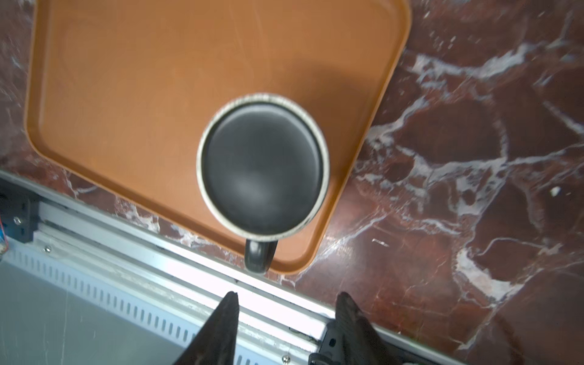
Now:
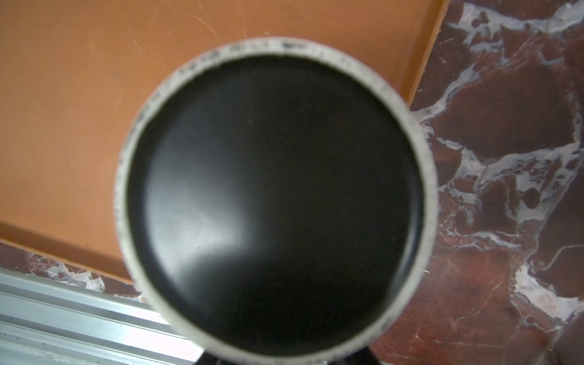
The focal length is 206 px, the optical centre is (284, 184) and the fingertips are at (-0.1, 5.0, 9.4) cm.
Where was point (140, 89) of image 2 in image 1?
[200, 99]
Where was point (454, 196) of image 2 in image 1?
[408, 190]
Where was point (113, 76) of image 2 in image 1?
[185, 90]
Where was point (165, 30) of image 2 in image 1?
[219, 63]
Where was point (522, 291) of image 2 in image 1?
[462, 271]
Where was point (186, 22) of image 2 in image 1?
[233, 59]
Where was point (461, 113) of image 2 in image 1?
[414, 130]
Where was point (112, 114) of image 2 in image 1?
[182, 114]
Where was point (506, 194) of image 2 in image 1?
[449, 192]
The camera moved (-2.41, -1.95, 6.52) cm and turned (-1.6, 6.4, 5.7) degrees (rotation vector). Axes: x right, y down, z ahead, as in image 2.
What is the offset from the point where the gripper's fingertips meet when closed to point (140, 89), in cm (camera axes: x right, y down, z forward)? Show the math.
Same point in image 1: (200, 99)
Lens distortion: small, but non-square pixels can throw off triangulation
Estimated depth ~ 14.1 cm
Right of the camera ~ -9.9 cm
Down from the camera ~ -6.1 cm
Offset = (right, down, depth) - fingertips = (-9.9, -6.1, 14.1) - (-0.1, 5.0, 9.4) = (-9.8, -11.1, 4.7) cm
Is that point where the fingertips would close? no
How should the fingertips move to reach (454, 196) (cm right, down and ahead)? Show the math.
Same point in image 1: (408, 190)
Lens distortion: small
With the camera's turn undone = (408, 190) rotated by (1.6, -6.4, -5.7) degrees = (378, 174)
Shift in x = 378 - 454 = -76 px
Pixels from centre = 378 - 284 = 94 px
Depth = (focal length * move right - pixels from centre * move ahead) / shift = (206 * (-2.41) - 94 * 6.52) / (-76) = (-496.46 - 612.88) / (-76) = -1109.34 / (-76) = 14.6 cm
Right of the camera ~ 12.2 cm
Down from the camera ~ 0.8 cm
Offset = (right, down, depth) - fingertips = (12.2, 0.8, 14.6) - (-0.1, 5.0, 9.4) = (12.3, -4.2, 5.2) cm
Is that point where the fingertips would close? no
